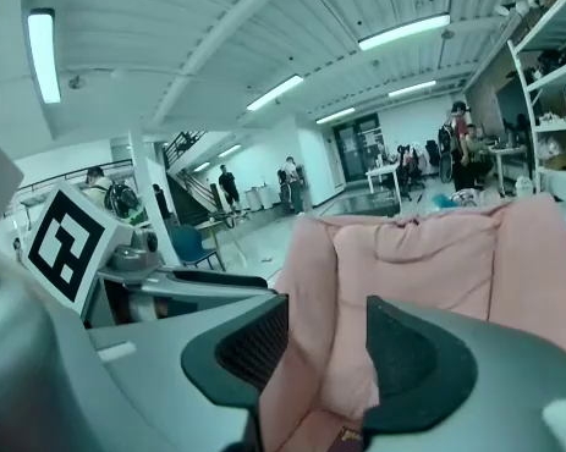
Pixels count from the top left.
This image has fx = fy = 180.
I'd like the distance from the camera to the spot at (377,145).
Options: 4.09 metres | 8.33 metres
4.09 metres
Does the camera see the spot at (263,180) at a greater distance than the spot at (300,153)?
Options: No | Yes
Yes
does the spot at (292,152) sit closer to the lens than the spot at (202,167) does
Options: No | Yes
Yes
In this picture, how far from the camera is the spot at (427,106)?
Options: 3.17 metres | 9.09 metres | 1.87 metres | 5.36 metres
3.17 metres
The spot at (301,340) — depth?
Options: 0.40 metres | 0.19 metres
0.40 metres
